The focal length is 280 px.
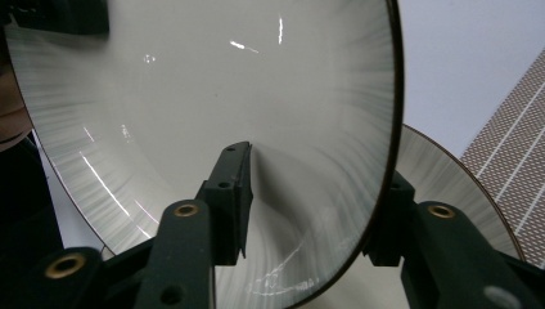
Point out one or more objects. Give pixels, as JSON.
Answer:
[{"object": "plate", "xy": [193, 97]}]

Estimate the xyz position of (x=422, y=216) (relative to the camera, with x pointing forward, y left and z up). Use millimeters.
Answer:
(67, -36, -15)

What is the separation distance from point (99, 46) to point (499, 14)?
31.2 cm

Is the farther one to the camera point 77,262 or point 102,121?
point 102,121

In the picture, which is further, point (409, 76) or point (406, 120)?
point (409, 76)

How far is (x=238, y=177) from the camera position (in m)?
0.079

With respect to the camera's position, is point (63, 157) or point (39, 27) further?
point (63, 157)

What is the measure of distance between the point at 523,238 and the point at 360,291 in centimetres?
7.9

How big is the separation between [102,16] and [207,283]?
5.20 inches

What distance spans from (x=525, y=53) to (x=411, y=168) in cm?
16.5

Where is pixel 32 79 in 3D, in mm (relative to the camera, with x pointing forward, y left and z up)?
(136, 117, 37)

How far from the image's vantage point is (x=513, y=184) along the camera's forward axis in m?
0.145

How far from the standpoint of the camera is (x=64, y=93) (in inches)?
5.57

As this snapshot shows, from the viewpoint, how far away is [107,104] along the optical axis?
5.61 inches

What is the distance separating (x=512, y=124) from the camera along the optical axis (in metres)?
0.168

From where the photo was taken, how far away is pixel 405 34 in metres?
0.267

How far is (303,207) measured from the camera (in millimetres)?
93

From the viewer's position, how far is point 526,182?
0.472ft
